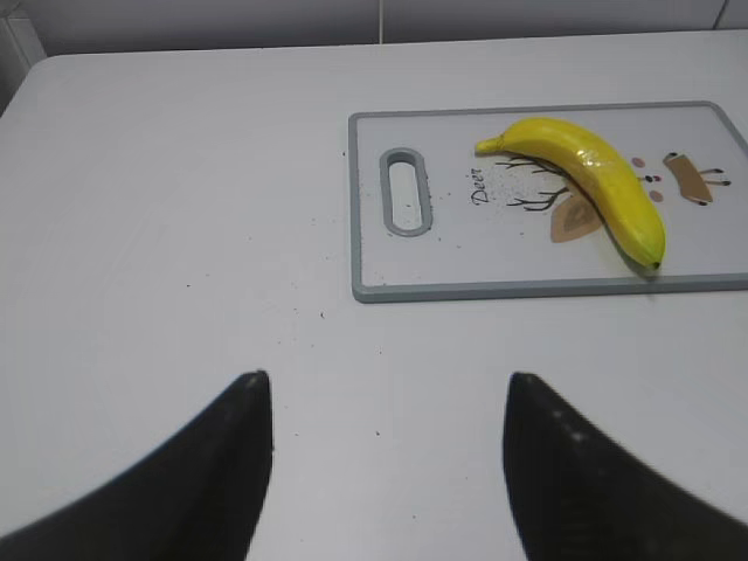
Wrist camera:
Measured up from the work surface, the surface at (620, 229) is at 1.0 inches.
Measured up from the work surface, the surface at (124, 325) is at 0.0 inches.
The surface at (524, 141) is 1.0 inches above the work surface.
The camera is 13.5 inches above the work surface.
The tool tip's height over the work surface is 9.1 inches.
